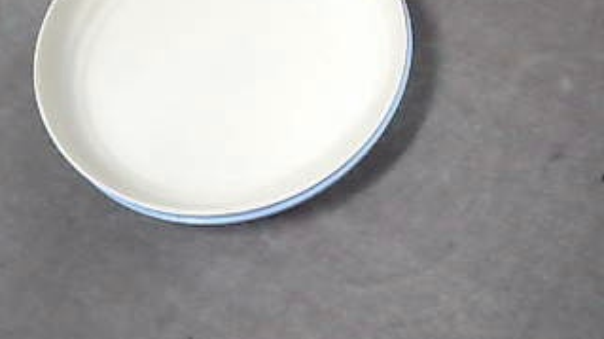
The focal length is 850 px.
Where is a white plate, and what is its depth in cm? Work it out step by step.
Position in the image: (220, 52)
Edges: (35, 60), (411, 60)
Apparent size = 411 − 35 = 376 px
Actual size ≈ 21.0 cm
Distance = focal length × actual size ÷ apparent size = 850 × 21.0 ÷ 376 = 47.5 cm
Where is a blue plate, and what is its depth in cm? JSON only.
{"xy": [377, 133], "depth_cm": 42.8}
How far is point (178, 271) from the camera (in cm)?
44.1
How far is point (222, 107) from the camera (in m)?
0.467
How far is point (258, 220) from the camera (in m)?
0.442
